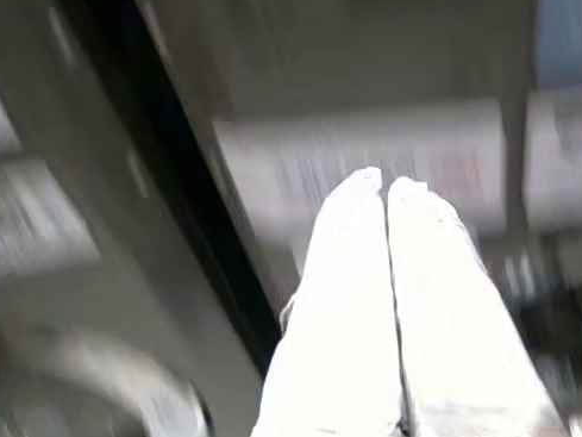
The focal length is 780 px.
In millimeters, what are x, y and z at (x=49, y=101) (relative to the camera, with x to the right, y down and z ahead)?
(-157, -75, 523)

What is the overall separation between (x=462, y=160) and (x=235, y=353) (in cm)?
39.6

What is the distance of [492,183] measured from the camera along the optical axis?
569 mm

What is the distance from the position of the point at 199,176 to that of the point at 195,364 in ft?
0.83

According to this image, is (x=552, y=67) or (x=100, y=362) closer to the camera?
(x=552, y=67)

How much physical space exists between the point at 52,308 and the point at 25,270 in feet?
0.21

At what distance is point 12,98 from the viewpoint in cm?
51.0

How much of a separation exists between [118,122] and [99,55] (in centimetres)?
5.5

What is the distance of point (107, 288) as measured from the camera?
0.69 m

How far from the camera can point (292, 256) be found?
0.65 meters

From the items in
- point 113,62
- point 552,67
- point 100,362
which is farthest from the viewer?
point 100,362

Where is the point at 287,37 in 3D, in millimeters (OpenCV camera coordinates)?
(-2, -104, 462)

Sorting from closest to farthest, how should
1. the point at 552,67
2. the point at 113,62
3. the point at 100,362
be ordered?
the point at 552,67, the point at 113,62, the point at 100,362

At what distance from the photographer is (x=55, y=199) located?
1.939 feet

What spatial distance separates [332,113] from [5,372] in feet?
1.65

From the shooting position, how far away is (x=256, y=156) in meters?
0.55

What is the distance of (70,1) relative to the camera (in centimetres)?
49.4

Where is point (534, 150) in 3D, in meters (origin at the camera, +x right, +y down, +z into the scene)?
(0.167, -0.046, 0.538)

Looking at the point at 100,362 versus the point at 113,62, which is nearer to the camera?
the point at 113,62

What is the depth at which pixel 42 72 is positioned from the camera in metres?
0.51

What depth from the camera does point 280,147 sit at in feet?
1.78

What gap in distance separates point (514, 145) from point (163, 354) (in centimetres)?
43.1
